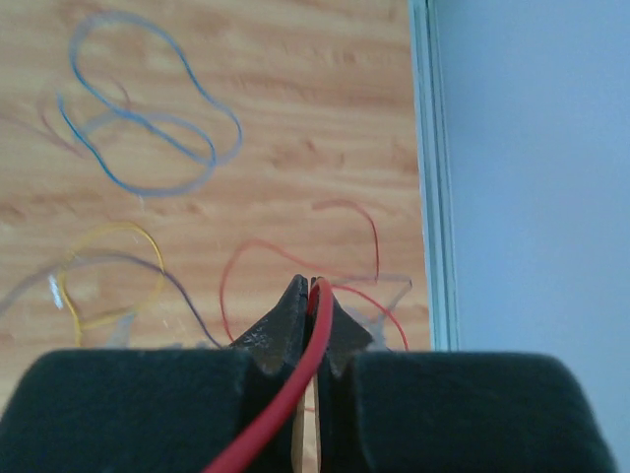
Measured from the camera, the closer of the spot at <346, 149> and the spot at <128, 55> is the spot at <128, 55>.
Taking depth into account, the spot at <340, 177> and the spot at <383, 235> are 8 centimeters apart.
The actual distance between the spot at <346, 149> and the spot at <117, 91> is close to 24 centimeters.
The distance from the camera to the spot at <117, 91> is 36 centimeters.
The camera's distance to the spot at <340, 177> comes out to 43 centimeters.
